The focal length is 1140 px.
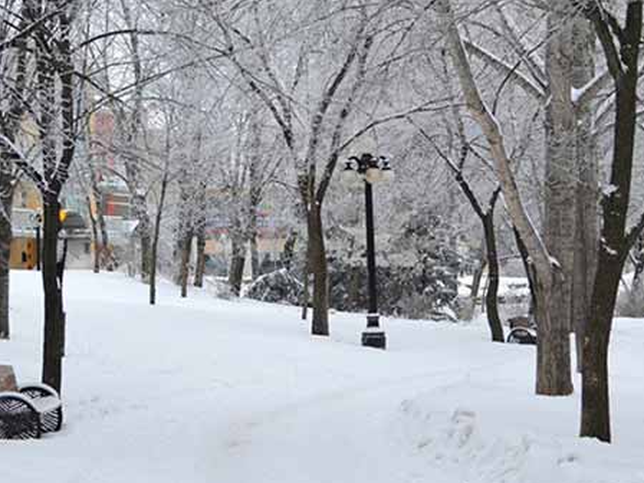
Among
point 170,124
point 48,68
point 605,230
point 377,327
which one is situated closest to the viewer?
point 605,230

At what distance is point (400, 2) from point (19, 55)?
22.4 ft

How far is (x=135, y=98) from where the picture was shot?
1453 centimetres

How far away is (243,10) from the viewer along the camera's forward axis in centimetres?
868

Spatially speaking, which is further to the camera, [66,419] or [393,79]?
[393,79]

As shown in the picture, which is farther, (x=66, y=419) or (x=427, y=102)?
(x=427, y=102)

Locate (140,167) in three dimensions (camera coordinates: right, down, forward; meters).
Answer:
(-2.95, -1.20, 18.43)

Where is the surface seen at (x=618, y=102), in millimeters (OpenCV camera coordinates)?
(2586, -1209, 9907)

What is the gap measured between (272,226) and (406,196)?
11831 mm

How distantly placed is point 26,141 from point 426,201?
2023 centimetres

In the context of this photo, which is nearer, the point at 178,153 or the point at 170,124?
the point at 170,124

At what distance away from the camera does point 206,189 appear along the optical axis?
41.8 metres

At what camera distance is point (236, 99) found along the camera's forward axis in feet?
94.4

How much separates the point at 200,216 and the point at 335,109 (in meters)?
17.3

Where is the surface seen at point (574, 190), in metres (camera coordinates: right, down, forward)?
(3.77, -0.76, 17.04)

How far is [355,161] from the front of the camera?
25.7 metres

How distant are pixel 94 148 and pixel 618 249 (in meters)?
8.45

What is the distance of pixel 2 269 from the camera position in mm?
21341

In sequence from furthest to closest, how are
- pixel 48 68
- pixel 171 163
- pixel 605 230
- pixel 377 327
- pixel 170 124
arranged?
pixel 171 163
pixel 377 327
pixel 170 124
pixel 48 68
pixel 605 230

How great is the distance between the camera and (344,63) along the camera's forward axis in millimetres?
24027

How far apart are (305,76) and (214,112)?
5.17 meters

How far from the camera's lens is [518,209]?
14261 mm

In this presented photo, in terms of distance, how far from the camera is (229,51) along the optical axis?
1338 cm
